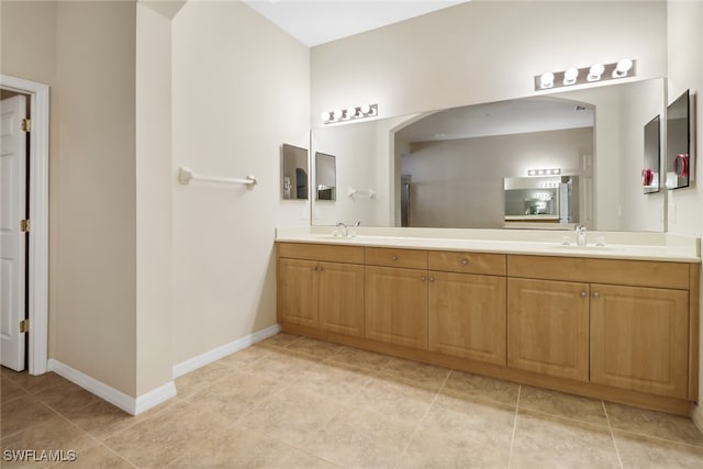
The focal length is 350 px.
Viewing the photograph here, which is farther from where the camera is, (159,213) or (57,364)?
(57,364)

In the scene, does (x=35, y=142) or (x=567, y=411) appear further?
(x=35, y=142)

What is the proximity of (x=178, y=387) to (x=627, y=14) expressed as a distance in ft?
12.1

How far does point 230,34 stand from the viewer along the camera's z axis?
106 inches

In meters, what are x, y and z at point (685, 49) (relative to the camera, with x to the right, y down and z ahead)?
(1.82, -1.00, 1.93)

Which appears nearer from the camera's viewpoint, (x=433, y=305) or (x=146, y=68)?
(x=146, y=68)

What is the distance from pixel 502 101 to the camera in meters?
2.68

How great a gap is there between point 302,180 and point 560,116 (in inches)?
85.2

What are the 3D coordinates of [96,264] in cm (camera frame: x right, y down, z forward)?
(-150, 17, 208)

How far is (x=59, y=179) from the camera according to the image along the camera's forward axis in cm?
232

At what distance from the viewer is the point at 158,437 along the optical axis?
1.66 metres

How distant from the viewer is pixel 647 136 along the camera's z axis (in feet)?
7.25

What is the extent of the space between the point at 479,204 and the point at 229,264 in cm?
200

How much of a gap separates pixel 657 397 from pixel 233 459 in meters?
2.14

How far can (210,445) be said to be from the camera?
5.28ft

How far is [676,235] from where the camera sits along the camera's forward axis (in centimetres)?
201

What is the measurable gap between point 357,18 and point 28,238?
2965mm

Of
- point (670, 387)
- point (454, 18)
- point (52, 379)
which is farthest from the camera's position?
point (454, 18)

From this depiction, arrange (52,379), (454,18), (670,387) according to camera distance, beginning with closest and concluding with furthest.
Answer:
(670,387), (52,379), (454,18)

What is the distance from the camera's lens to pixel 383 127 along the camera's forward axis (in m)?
3.20

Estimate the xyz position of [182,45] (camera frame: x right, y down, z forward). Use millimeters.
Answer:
(-1119, -1254, 2354)

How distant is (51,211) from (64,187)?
0.20 m

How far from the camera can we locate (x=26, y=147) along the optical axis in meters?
2.28
